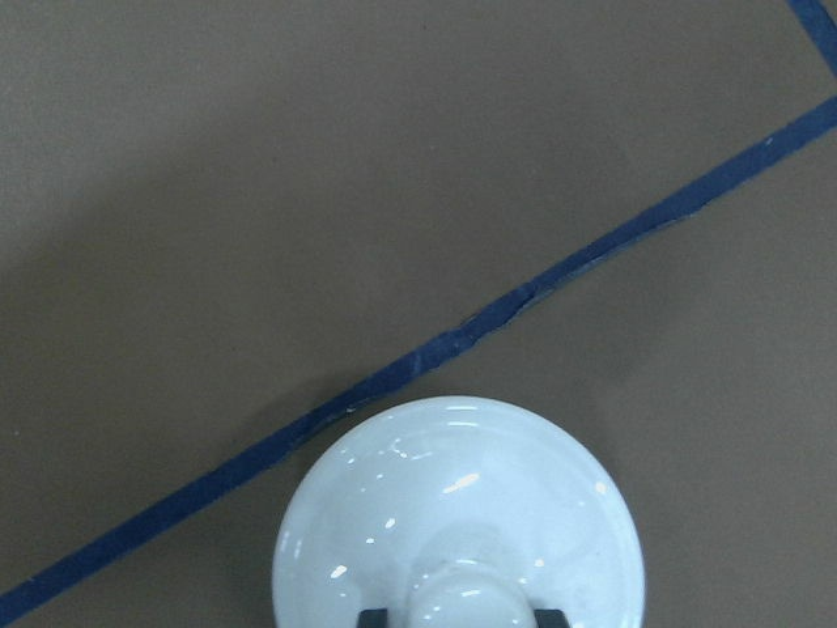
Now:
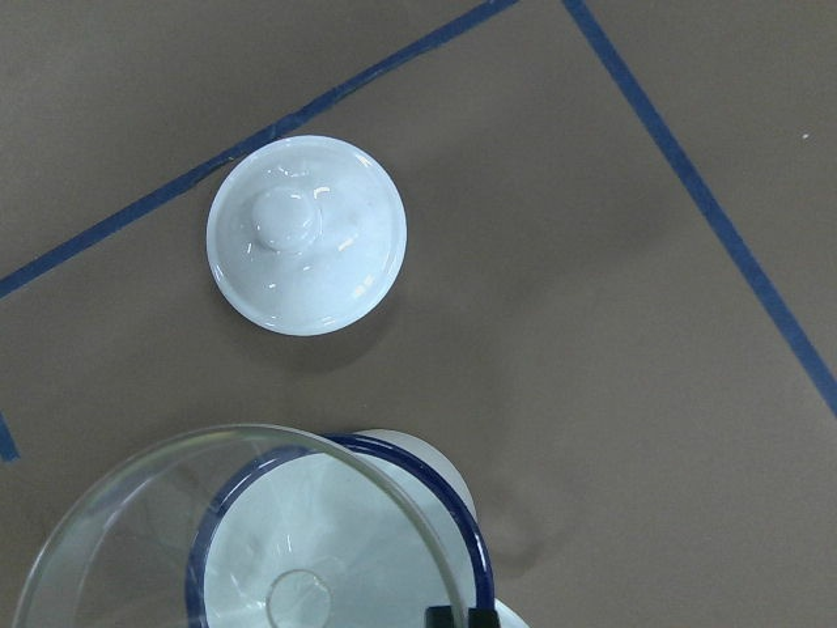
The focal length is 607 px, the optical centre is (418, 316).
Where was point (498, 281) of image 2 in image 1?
out of view
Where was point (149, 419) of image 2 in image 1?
out of view
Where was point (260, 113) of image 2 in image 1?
[396, 335]
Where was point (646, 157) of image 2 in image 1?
out of view
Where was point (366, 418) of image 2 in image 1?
out of view
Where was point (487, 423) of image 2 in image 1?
out of view
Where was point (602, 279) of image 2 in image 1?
out of view
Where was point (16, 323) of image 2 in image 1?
out of view
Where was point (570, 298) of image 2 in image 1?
out of view
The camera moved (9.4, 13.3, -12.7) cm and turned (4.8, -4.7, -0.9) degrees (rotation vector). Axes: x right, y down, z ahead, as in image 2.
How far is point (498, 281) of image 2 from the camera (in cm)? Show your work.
Same point in image 1: out of view, so can't triangulate
Depth by eye ~ 30.6 cm
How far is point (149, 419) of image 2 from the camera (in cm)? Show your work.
Same point in image 1: out of view, so can't triangulate
Depth by eye ~ 31.8 cm
